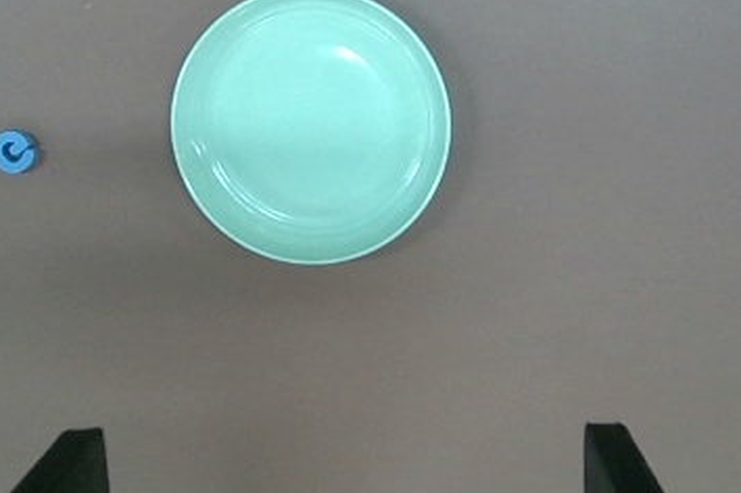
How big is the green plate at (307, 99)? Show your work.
Physical span ≈ 19.9 cm
Opposite edges: (211, 26), (411, 225)
Apparent span = √((411 − 211)² + (225 − 26)²) = 282 px
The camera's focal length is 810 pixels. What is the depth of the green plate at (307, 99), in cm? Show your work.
Distance = focal length × physical span / apparent span = 810 × 19.9 / 282 = 57.2 cm
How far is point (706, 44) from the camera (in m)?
0.58
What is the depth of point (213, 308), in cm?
61.6
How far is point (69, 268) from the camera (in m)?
0.61
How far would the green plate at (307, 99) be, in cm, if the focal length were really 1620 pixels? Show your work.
Distance = focal length × physical span / apparent span = 1620 × 19.9 / 282 = 114.3 cm
